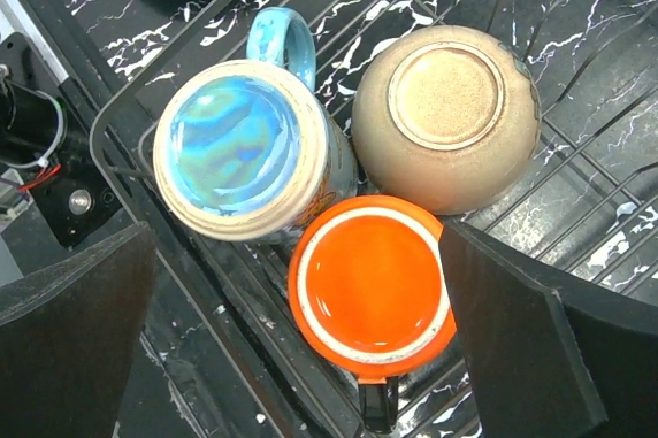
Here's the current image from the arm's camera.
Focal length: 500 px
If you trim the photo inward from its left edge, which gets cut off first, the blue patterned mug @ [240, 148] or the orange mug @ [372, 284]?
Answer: The blue patterned mug.
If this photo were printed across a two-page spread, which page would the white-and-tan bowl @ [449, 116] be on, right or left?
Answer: Right.
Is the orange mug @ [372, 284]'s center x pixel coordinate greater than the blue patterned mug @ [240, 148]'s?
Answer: Yes.
